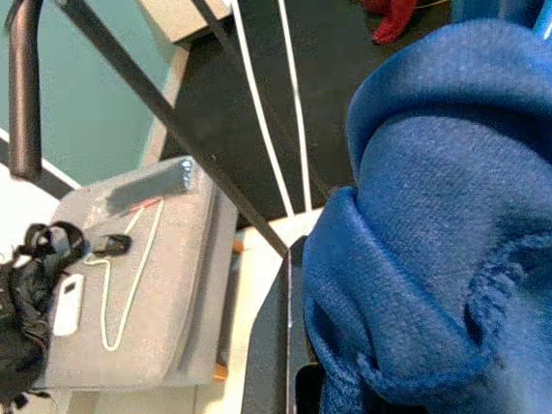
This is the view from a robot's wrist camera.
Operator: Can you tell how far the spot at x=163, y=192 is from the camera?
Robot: The depth is 891 millimeters.
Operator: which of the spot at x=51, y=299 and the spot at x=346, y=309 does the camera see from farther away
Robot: The spot at x=51, y=299, I'd say.
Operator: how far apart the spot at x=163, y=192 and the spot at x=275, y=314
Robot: Straight line: 853 millimeters.
